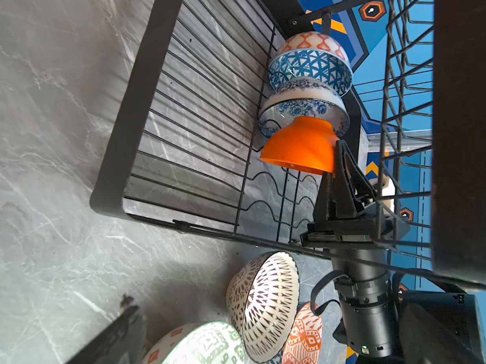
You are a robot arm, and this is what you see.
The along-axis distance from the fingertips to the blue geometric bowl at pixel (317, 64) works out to 28.5 centimetres.
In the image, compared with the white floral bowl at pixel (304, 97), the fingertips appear lower.
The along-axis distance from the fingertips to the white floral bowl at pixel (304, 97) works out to 23.9 centimetres.
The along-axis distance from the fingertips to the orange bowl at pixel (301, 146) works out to 20.3 centimetres.
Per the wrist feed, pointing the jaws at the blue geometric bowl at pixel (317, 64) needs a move up.
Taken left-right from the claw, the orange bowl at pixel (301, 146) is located 3.1 centimetres right.
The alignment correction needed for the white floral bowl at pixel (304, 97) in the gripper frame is 3.6 centimetres right and 2.1 centimetres up.
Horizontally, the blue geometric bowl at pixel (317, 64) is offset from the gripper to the right.
